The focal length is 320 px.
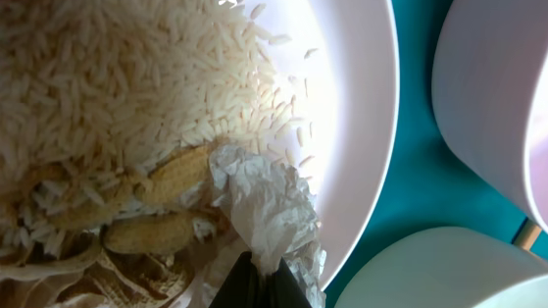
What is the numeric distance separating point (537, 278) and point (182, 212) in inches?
4.68

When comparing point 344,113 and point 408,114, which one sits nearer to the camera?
point 344,113

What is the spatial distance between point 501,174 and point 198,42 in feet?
0.31

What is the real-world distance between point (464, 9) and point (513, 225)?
0.13m

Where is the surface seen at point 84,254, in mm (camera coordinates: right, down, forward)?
(-51, 27, 83)

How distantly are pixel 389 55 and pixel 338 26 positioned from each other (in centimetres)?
1.7

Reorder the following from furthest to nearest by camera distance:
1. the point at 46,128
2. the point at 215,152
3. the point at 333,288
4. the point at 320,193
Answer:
the point at 333,288, the point at 320,193, the point at 215,152, the point at 46,128

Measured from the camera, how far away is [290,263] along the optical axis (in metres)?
0.09

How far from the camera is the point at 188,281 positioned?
107 millimetres

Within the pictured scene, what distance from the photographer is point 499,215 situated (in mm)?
167

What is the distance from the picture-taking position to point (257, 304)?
0.07 m

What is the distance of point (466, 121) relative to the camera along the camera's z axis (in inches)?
4.09

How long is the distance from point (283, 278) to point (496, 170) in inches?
2.91

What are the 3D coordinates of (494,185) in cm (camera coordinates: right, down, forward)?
(7.5, 1.1, 11.0)

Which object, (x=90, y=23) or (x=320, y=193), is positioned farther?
(x=320, y=193)

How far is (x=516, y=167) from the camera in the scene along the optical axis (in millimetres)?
88

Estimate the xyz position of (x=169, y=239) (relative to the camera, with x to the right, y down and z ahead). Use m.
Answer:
(-0.031, 0.025, 0.091)

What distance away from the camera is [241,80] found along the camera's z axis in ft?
0.30

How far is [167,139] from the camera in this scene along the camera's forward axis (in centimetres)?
8.6

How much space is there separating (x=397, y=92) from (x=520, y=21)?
0.106 feet

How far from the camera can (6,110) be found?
70 millimetres

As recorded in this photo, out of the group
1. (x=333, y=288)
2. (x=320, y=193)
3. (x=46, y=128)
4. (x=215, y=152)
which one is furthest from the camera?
(x=333, y=288)
